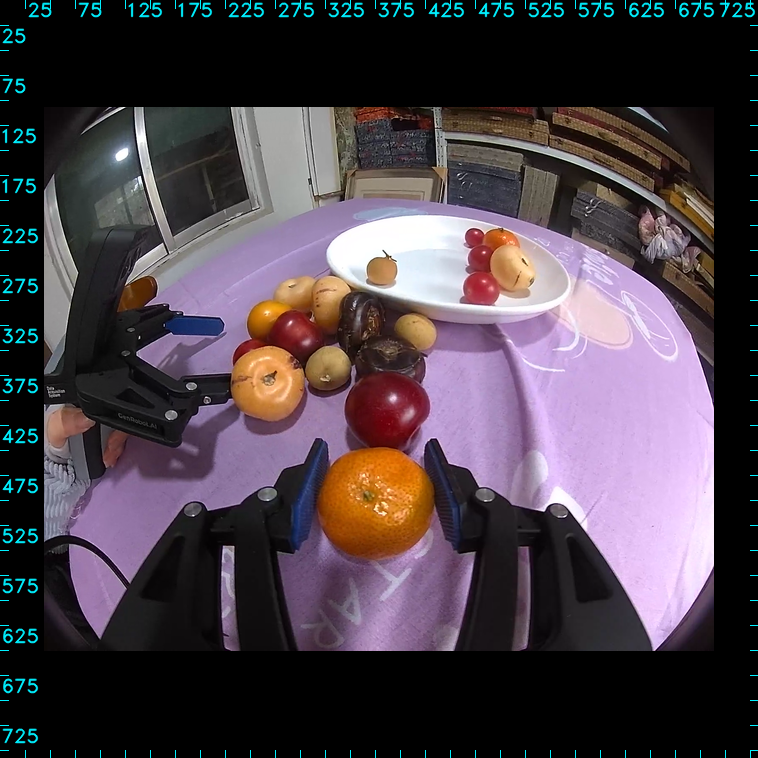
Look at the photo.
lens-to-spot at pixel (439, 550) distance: 10.0 cm
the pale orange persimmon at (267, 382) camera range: 13.8 cm
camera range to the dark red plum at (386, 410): 11.5 cm
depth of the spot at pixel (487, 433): 13.8 cm
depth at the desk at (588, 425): 12.9 cm
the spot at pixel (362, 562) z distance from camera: 10.0 cm
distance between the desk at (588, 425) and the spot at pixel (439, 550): 12.9 cm
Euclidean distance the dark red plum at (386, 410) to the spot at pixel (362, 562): 7.5 cm
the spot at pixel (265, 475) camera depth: 13.2 cm
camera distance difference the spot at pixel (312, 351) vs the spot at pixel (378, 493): 8.0 cm
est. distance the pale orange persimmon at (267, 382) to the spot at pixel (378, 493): 9.0 cm
